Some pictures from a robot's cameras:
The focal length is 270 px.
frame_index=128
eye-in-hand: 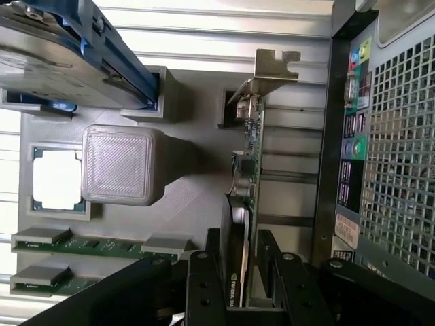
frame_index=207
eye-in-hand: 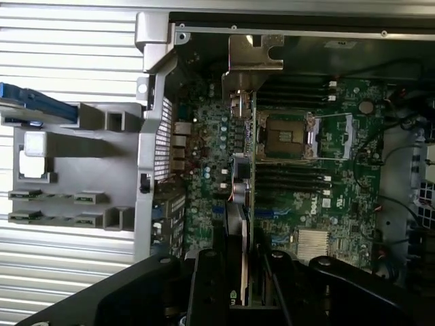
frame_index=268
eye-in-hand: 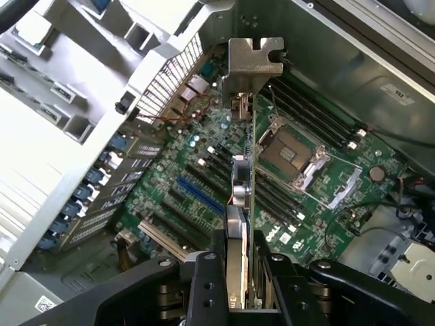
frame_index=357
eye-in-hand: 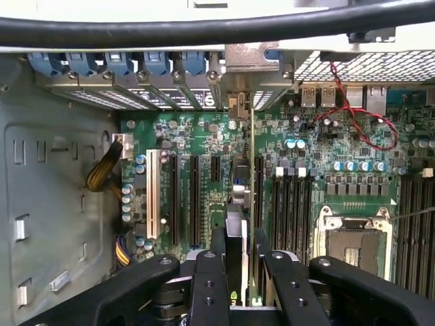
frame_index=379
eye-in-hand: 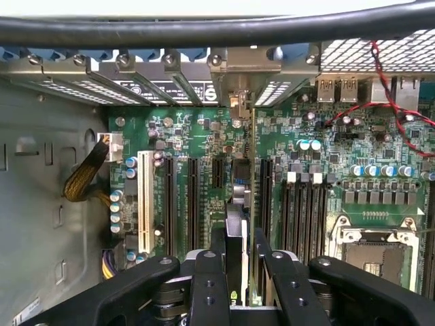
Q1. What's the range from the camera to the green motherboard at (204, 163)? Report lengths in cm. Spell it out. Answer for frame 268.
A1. Thirty-five centimetres

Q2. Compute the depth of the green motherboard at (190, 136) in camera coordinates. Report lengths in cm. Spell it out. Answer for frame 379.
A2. Twenty-three centimetres

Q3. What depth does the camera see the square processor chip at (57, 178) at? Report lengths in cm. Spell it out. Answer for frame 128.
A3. Twenty-three centimetres

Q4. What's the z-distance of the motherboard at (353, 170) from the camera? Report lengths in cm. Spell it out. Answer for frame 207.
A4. Thirty-eight centimetres

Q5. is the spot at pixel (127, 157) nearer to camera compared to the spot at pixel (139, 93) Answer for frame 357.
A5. Nope

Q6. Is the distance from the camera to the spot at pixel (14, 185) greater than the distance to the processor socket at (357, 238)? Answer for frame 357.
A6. Nope

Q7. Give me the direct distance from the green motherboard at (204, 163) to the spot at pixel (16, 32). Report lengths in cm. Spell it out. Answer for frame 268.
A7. Thirty-four centimetres

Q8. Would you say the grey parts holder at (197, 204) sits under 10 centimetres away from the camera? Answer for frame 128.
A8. Nope

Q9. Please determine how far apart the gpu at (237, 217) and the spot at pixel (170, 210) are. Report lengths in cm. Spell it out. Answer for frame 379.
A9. Ten centimetres

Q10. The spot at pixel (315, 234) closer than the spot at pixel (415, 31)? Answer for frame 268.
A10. Nope

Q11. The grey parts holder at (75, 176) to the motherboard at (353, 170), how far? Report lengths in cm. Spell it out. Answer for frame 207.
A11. Forty-three centimetres

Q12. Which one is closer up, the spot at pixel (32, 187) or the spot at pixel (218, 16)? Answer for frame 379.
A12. The spot at pixel (218, 16)

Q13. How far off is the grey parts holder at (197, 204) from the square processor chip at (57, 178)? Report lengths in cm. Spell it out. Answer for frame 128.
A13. Twelve centimetres

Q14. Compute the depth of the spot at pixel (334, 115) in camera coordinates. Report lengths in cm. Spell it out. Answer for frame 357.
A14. Twenty-five centimetres

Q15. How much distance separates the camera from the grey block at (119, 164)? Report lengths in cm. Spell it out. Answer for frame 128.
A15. Nine centimetres

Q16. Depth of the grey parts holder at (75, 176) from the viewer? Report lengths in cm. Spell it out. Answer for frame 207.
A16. Forty-four centimetres

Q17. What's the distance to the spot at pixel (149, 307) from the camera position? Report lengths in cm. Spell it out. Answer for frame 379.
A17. Ten centimetres

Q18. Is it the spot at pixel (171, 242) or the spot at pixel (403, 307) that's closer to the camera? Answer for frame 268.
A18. The spot at pixel (403, 307)

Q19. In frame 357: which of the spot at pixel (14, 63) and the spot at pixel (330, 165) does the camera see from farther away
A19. The spot at pixel (330, 165)

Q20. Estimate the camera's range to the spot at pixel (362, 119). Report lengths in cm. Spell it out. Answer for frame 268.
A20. Thirty-five centimetres

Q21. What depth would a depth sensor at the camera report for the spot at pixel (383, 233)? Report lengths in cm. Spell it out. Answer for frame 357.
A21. Twenty-six centimetres

